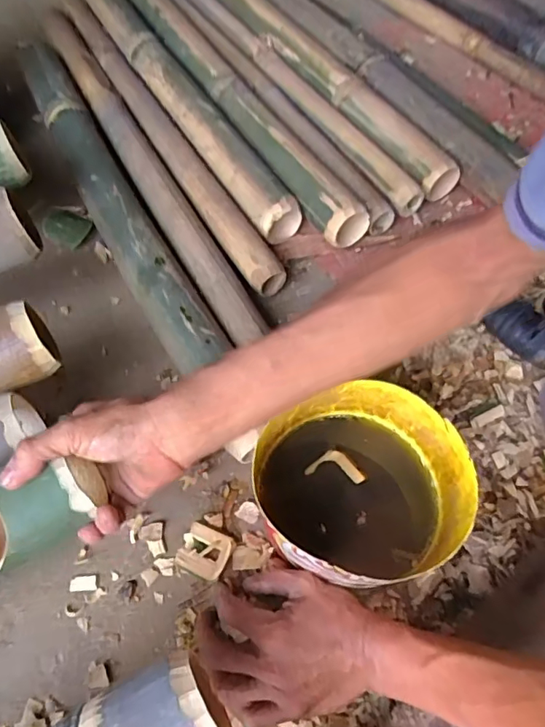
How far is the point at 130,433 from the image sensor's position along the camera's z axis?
32.0 cm

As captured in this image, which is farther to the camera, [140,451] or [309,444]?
[309,444]

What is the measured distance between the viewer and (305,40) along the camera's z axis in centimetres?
68.1

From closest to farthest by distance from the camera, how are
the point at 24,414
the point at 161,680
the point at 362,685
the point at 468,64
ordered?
the point at 161,680, the point at 362,685, the point at 24,414, the point at 468,64

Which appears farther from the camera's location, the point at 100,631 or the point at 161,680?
the point at 100,631

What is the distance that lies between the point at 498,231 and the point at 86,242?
0.443 meters

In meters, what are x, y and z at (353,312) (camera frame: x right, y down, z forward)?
(0.051, -0.032, 0.339)

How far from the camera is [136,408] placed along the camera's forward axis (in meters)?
0.324

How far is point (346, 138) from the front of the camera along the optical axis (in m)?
0.636

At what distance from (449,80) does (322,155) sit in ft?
0.862

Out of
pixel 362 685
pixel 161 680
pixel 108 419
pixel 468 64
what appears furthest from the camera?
pixel 468 64

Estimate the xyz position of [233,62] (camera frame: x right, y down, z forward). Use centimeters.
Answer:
(-5.2, -38.8, 69.0)

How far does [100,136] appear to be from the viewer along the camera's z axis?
24.21 inches

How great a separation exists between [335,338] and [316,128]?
39.0 cm

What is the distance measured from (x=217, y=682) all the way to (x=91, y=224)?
1.565ft

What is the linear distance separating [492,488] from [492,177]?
0.341 metres

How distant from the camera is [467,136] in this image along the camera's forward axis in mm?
614

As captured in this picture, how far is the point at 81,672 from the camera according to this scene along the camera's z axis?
1.274ft

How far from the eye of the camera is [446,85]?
732 mm

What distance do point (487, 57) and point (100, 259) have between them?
1.926 feet

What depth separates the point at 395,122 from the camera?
0.629 metres

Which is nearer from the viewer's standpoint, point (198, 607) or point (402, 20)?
point (198, 607)

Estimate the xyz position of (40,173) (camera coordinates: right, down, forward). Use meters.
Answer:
(-0.281, -0.228, 0.630)
